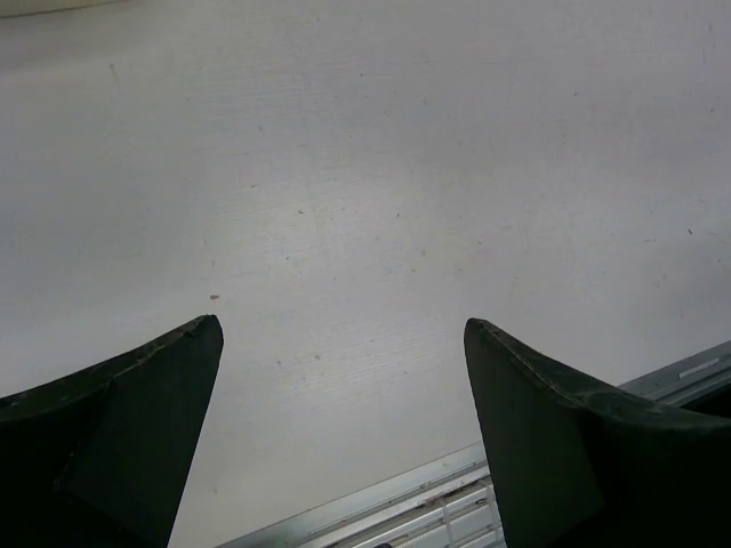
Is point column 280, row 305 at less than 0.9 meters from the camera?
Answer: yes
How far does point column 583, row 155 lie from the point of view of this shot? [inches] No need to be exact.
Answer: It's roughly 20 inches from the lens.
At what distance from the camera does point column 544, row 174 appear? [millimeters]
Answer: The camera is 492 millimeters from point column 544, row 174.
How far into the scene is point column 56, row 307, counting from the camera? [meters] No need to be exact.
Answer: Looks like 0.35 meters.
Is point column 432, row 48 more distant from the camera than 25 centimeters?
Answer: yes
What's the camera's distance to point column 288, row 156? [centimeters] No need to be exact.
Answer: That's 40 centimeters.
